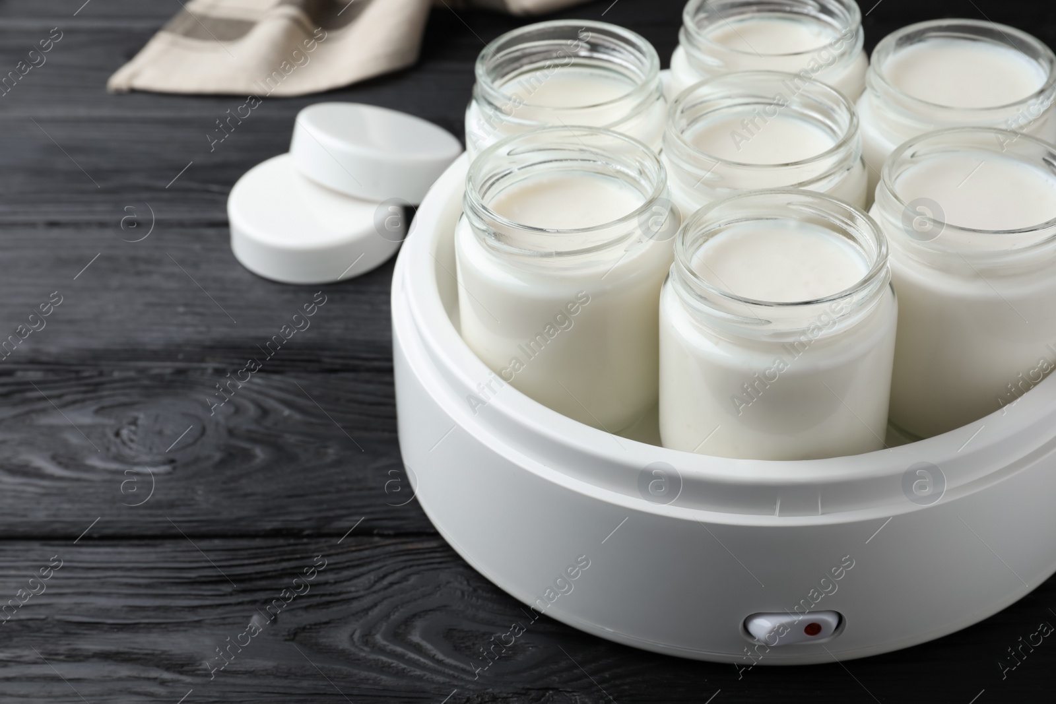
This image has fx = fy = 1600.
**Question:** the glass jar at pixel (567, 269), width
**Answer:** Approximately 6.1 cm

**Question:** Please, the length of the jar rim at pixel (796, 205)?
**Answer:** Approximately 5.7 cm

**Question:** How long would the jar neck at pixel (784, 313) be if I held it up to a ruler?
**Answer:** Approximately 5.7 cm

